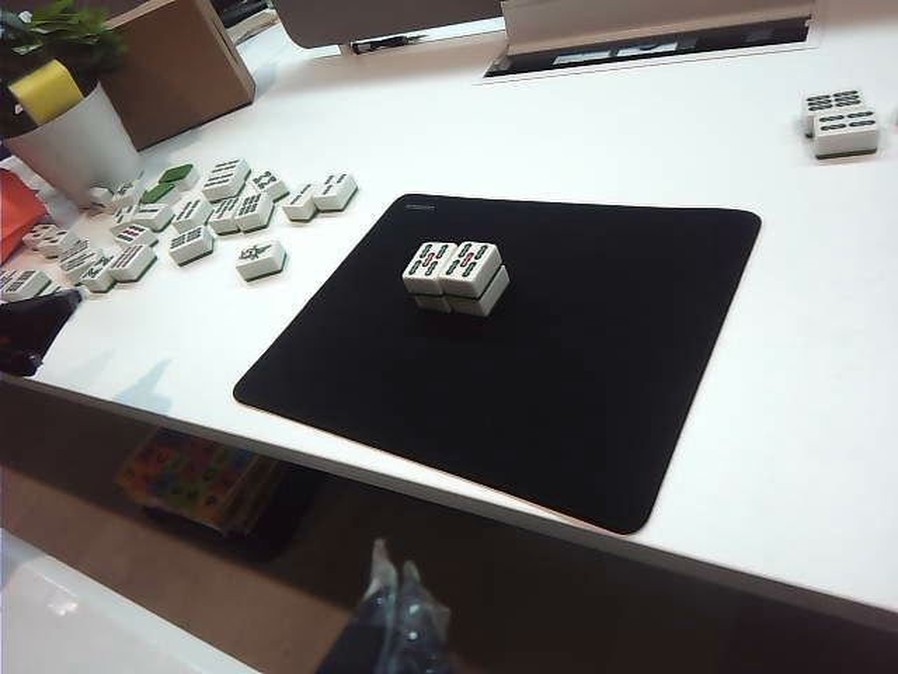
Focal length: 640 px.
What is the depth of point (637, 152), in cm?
60.9
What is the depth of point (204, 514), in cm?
127.1
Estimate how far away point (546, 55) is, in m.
0.83
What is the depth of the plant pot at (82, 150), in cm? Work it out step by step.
Physical span ~ 13.2 cm
Edge pixels: (41, 175), (122, 127)
Span in pixels = sqrt((122 - 41)**2 + (175 - 127)**2) = 94 px
Distance = focal length * physical span / span in pixels = 640 * 13.2 / 94 = 89.9 cm
